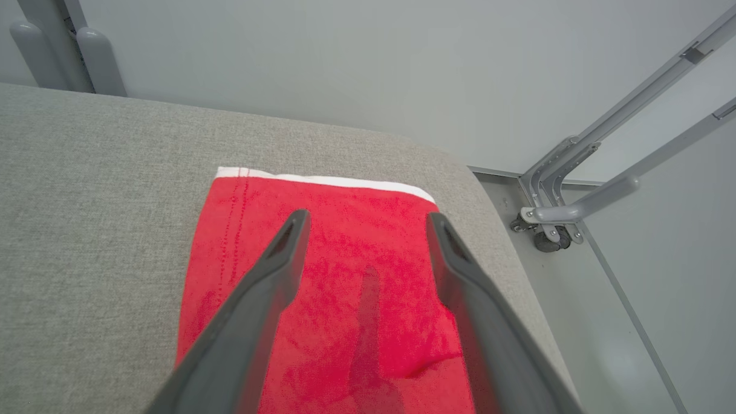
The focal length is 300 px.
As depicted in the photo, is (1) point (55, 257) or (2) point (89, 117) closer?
(1) point (55, 257)

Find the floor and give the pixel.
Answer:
(620, 327)

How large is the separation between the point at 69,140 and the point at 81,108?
0.032 metres

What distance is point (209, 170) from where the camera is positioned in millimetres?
192

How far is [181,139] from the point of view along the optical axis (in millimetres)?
200

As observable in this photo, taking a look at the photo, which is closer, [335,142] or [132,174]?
[132,174]

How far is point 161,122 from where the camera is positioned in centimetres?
20.4

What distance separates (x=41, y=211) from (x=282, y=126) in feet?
0.505

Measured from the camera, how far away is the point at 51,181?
155 mm

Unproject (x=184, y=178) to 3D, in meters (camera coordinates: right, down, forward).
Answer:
(-0.114, -0.018, 0.183)

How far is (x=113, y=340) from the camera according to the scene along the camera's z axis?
0.417ft

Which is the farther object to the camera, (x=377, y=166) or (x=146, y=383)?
(x=377, y=166)

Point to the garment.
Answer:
[348, 197]

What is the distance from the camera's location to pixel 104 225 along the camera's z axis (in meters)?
0.152

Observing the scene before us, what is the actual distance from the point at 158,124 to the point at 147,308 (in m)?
0.129

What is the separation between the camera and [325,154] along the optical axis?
9.32 inches

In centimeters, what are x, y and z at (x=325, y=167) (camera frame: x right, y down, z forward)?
(-3.3, -3.0, 22.7)

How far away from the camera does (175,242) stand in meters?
0.159
